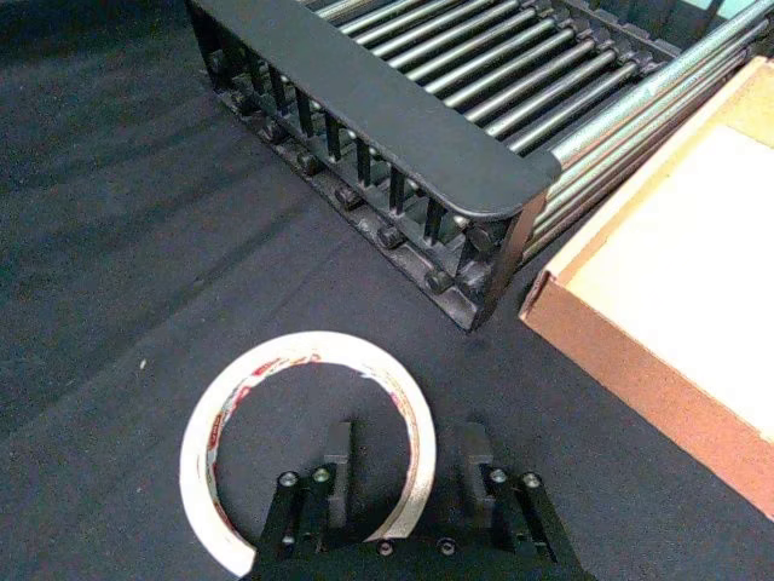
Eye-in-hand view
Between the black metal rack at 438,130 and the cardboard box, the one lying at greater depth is the cardboard box.
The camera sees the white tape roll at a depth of 17.4 centimeters.
